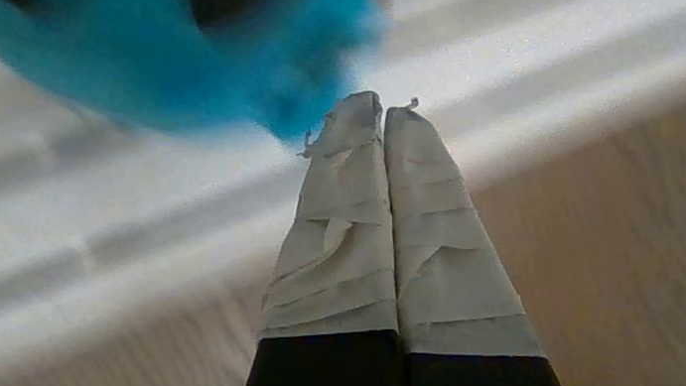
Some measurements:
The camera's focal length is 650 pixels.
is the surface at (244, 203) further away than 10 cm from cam yep
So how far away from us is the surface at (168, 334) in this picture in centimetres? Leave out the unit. 30.6
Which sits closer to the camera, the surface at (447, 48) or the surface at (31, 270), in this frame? surface at (31, 270)
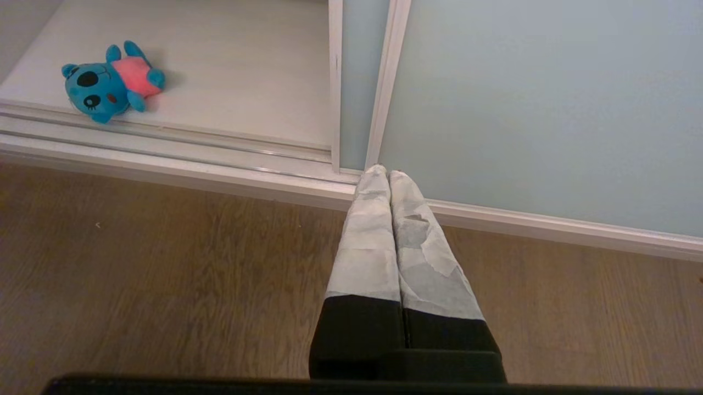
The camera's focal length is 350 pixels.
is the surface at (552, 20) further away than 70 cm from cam nope
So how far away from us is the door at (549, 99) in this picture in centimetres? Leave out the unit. 39.7
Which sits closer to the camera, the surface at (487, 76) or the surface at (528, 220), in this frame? surface at (487, 76)
